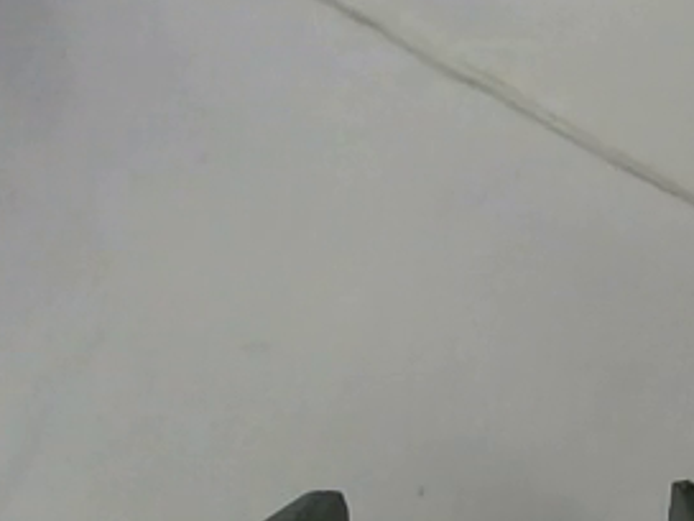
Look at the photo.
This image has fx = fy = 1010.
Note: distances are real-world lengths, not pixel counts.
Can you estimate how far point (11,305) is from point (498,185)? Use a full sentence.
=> The distance from point (498,185) to point (11,305) is 0.162m.
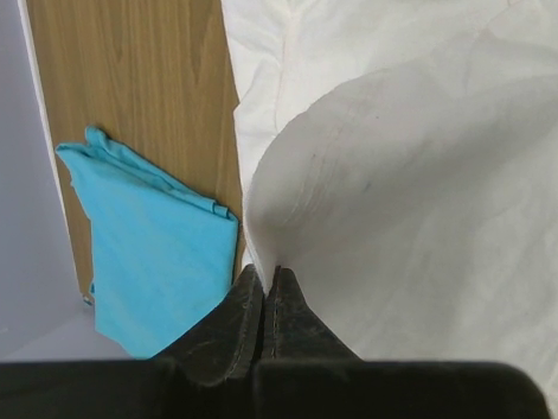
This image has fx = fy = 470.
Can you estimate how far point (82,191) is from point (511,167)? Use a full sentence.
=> The distance from point (511,167) to point (82,191) is 0.397m.
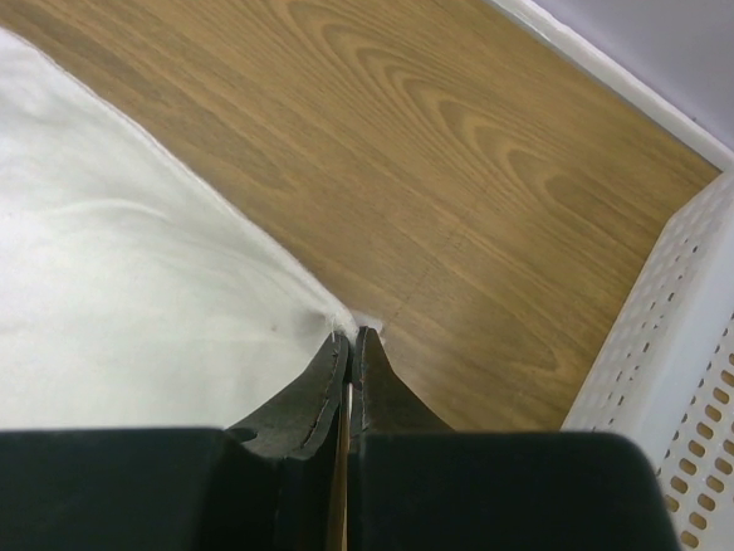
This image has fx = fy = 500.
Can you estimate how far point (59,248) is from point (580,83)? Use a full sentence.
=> The distance from point (580,83) to point (59,248) is 0.260m.
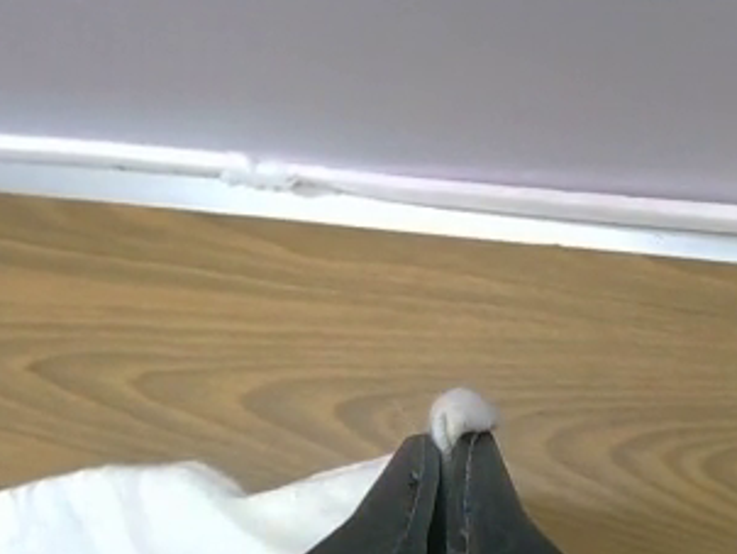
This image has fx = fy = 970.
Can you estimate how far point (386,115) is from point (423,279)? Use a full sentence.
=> The distance from point (423,279) to point (386,115) is 0.055m.
